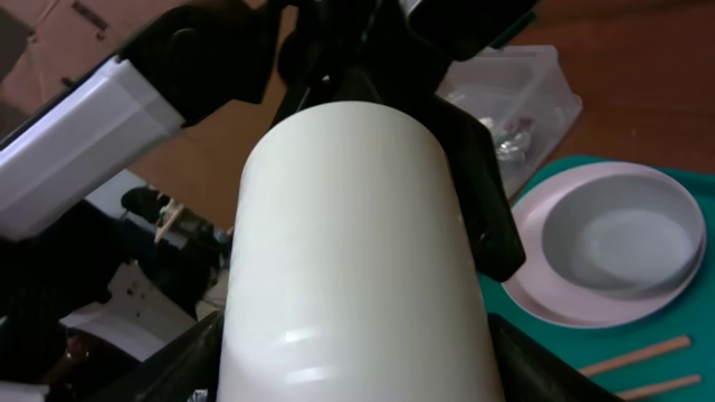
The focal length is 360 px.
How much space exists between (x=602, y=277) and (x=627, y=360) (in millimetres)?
76

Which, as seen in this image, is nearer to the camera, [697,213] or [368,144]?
[368,144]

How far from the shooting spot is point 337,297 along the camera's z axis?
2.60 inches

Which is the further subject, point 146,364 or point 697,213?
point 697,213

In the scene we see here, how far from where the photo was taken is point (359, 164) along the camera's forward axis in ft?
0.266

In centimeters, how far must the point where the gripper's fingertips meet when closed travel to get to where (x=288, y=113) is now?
10.5

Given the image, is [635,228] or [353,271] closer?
[353,271]

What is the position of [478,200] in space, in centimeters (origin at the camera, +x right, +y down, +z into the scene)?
(5.2, 0.0, 15.1)

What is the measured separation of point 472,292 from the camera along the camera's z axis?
78 millimetres

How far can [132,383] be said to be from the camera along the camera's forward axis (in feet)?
0.195

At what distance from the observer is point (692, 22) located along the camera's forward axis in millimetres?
445

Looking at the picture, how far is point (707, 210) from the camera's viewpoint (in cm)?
31.9

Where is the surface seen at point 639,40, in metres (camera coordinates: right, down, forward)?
(0.385, -0.215, 0.485)

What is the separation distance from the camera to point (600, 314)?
0.324 meters

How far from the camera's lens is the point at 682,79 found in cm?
41.0

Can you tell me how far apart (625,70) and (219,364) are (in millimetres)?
589

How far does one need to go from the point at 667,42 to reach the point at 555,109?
0.159 m

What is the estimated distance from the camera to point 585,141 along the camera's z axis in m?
0.454

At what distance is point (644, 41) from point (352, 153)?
0.589 meters

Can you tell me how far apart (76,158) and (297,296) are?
24.8 centimetres

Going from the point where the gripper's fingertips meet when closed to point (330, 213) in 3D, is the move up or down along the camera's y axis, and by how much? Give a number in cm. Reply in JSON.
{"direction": "up", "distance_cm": 3.2}

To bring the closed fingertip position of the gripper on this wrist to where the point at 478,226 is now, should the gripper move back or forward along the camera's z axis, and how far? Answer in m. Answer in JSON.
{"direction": "forward", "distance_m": 0.053}

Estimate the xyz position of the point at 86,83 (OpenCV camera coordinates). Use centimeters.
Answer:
(-16.3, -7.1, 21.9)

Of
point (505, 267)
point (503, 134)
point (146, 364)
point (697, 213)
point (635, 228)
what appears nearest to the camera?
point (146, 364)

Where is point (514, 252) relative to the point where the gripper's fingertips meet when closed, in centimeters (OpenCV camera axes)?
(6.3, -1.4, 4.7)

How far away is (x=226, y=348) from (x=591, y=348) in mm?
356

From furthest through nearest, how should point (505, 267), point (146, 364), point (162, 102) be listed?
point (162, 102) > point (505, 267) > point (146, 364)
